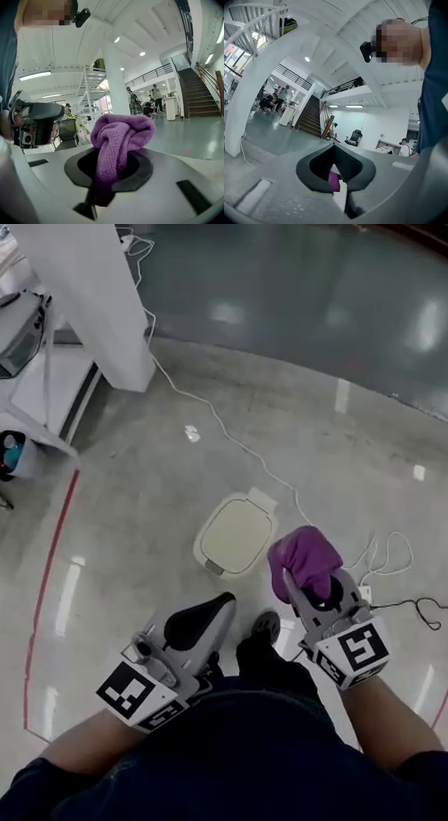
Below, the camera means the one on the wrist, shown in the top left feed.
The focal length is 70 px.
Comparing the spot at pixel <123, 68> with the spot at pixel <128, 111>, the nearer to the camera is the spot at pixel <128, 111>.
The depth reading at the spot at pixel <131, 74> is 682 centimeters.
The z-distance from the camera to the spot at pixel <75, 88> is 376 centimeters.
